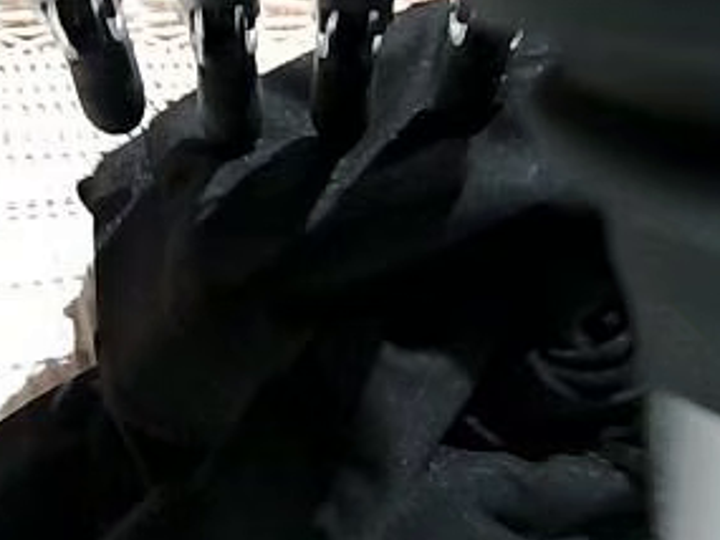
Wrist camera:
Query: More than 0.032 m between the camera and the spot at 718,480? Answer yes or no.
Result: yes
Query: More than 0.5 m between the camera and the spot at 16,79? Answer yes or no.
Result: no
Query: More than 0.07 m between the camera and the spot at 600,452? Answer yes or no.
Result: yes
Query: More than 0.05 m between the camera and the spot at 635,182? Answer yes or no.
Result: yes
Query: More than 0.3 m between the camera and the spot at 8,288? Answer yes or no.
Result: no
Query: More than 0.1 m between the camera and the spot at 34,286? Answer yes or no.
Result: yes
